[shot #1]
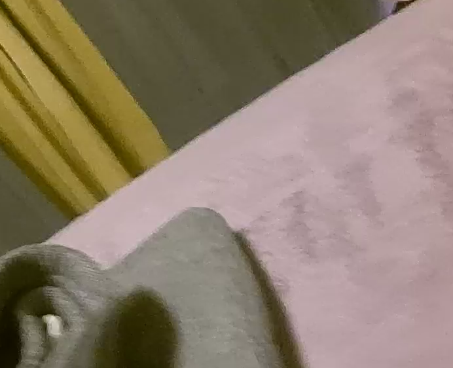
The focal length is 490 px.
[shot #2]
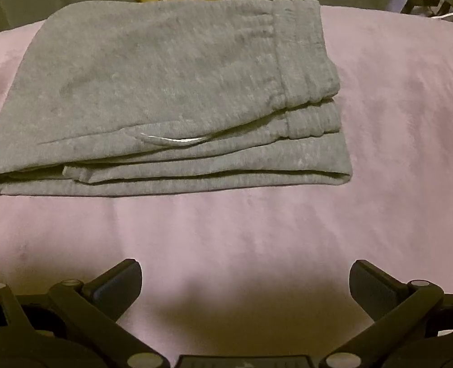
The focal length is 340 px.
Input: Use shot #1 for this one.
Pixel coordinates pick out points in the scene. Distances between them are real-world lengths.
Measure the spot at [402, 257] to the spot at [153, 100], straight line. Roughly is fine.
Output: About 98 cm.
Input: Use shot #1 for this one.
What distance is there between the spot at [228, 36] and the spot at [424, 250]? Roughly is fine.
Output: Around 99 cm.
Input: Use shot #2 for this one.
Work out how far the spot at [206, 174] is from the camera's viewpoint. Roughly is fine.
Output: That's 27 cm.
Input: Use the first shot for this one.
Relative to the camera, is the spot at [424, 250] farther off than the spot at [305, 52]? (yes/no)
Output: no
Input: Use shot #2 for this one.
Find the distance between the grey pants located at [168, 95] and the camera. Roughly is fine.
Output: Somewhere near 26 cm.
